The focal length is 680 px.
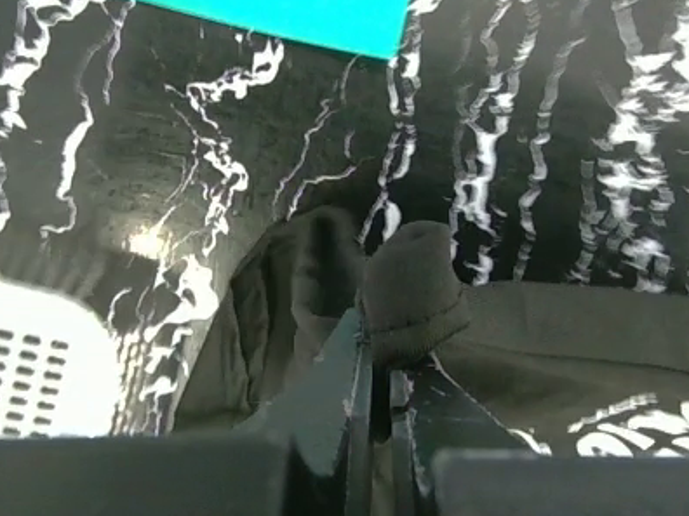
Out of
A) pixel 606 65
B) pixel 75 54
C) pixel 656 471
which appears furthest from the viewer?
pixel 606 65

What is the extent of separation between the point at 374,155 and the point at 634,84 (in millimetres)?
186

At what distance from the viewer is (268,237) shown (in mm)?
432

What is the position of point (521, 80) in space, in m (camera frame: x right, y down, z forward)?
(0.117, -0.117, 0.438)

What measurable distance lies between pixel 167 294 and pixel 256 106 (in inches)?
5.07

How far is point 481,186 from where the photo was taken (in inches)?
17.41

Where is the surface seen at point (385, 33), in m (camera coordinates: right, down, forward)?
(0.026, -0.139, 0.416)

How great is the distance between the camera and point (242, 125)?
424mm

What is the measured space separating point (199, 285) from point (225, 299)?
1.8 centimetres

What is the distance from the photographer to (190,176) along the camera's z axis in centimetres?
42.4

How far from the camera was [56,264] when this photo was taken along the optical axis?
422mm

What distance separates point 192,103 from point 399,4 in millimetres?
141

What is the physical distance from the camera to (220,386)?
0.428 m

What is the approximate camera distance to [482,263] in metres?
0.447

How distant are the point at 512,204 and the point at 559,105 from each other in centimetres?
7.4

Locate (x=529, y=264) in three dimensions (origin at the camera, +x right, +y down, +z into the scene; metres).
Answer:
(0.125, 0.005, 0.450)

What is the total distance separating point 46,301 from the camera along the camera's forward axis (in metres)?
0.322

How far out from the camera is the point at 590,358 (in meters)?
0.446

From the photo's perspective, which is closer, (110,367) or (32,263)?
(110,367)

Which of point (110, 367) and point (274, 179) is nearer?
point (110, 367)

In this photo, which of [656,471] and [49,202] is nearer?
[656,471]

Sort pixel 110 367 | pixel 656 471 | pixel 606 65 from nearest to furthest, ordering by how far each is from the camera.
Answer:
pixel 656 471
pixel 110 367
pixel 606 65

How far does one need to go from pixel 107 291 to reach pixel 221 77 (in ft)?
0.488
